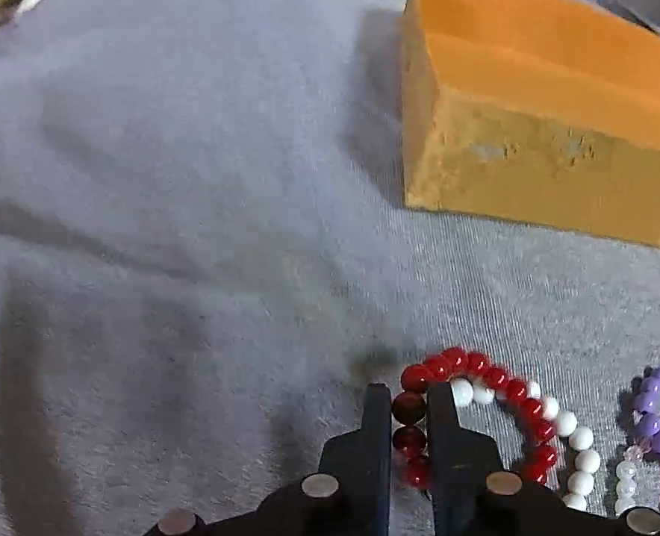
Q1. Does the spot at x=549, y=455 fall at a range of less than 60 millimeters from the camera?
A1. no

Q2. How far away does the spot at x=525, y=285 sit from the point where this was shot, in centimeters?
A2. 18.4 centimeters

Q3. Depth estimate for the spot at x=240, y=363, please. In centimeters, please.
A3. 15.5 centimeters

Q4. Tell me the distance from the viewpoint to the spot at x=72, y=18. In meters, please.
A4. 0.310 meters

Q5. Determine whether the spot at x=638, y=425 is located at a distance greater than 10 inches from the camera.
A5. no

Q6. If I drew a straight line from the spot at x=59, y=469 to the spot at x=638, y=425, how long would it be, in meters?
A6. 0.215 meters

